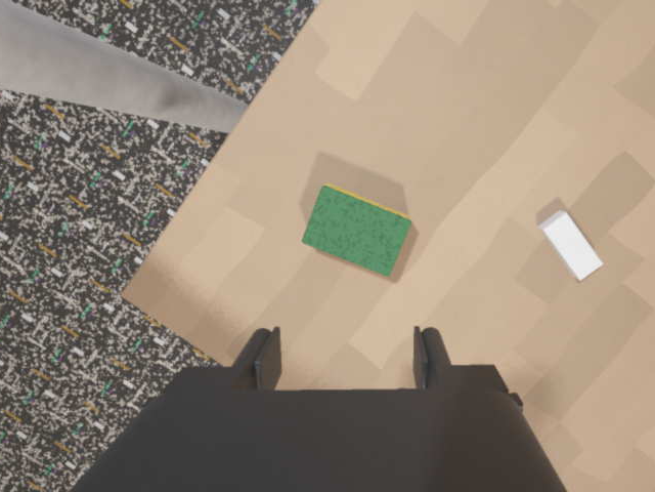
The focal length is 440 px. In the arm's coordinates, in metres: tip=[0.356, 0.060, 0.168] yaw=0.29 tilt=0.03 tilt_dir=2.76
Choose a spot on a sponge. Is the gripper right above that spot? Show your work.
Sponge: at (356, 229)
Going straight down, the gripper lands at: (370, 239)
Error right in the picture: about -0.012 m
Error up in the picture: about 0.011 m
Picture right, in the arm's axes = (cos(yaw), sin(yaw)) = (cos(0.29), sin(0.29)) = (0.958, 0.286)
Picture up, in the arm's axes = (-sin(yaw), cos(yaw)) = (-0.286, 0.958)
Move = error right * picture right + error up * picture up = -0.012 * (0.958, 0.286) + 0.011 * (-0.286, 0.958) = (-0.015, 0.007) m
Target = tip + move = (0.356, 0.060) + (-0.015, 0.007) = (0.341, 0.067) m
Length of the move = sqrt((-0.015)^2 + 0.007^2) = 0.017 m
Lined up (within 0.02 m)? 0.017 < 0.02, so yes
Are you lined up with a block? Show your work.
Block: at (570, 245)
Going straight down, the gripper lands at: (370, 239)
Error right in the picture: about 0.195 m
Error up in the picture: about -0.007 m
Picture right, in the arm's axes = (cos(yaw), sin(yaw)) = (cos(0.29), sin(0.29)) = (0.958, 0.286)
Picture up, in the arm's axes = (-sin(yaw), cos(yaw)) = (-0.286, 0.958)
Move = error right * picture right + error up * picture up = 0.195 * (0.958, 0.286) + (-0.007) * (-0.286, 0.958) = (0.189, 0.049) m
Target = tip + move = (0.356, 0.060) + (0.189, 0.049) = (0.545, 0.109) m
Length of the move = sqrt(0.189^2 + 0.049^2) = 0.195 m
Lined up (within 0.02 m)? 0.195 >= 0.02, so no
